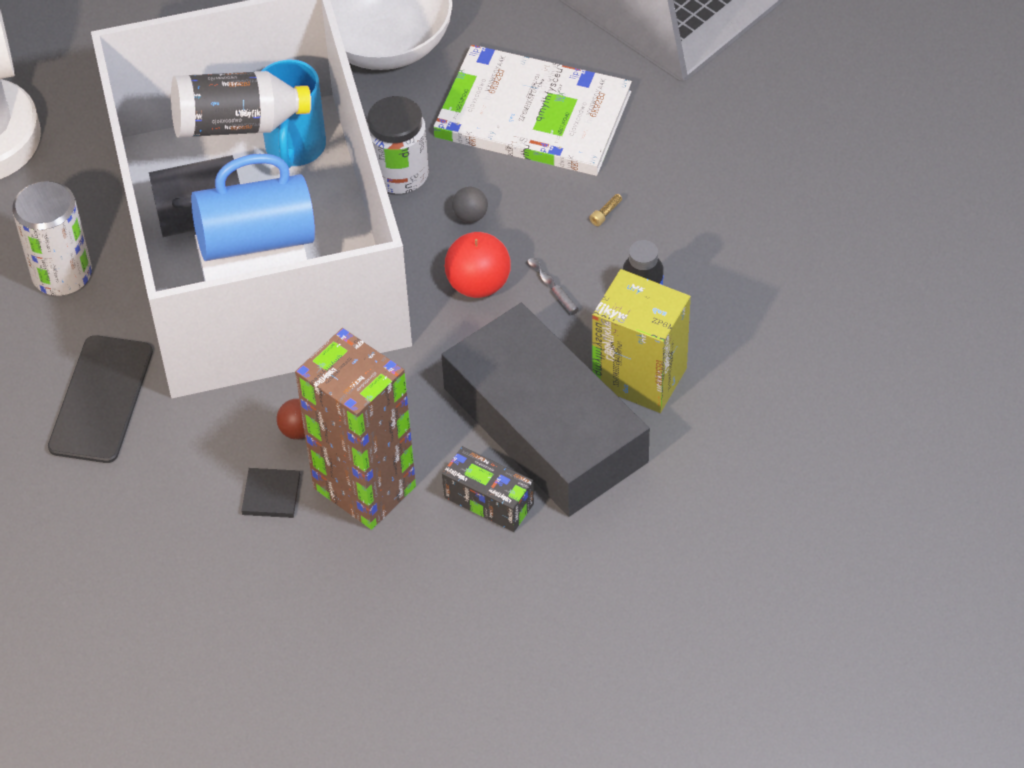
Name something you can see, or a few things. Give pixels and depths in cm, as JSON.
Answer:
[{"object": "box", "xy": [488, 488], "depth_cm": 257.4}]

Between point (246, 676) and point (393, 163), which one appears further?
point (393, 163)

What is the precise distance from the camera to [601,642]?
2.520 metres

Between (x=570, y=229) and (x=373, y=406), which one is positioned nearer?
(x=373, y=406)

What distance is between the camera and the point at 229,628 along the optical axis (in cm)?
254.0

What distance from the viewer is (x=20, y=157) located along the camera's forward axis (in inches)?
113.48

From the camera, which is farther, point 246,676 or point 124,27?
point 124,27

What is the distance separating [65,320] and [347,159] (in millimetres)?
369

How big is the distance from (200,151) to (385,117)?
0.790ft

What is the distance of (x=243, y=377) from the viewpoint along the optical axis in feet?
8.883

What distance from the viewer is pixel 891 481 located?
262.2 cm

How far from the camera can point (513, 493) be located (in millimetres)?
2570

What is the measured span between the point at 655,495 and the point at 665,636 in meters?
0.166

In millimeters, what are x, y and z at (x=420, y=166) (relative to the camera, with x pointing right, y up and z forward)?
(-101, 240, 2836)

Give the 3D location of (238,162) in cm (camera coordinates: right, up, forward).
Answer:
(-28.1, 22.7, 263.6)

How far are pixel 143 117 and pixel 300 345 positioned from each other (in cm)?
38.7

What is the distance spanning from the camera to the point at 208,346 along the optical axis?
8.698ft

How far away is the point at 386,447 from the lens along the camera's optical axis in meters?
2.527
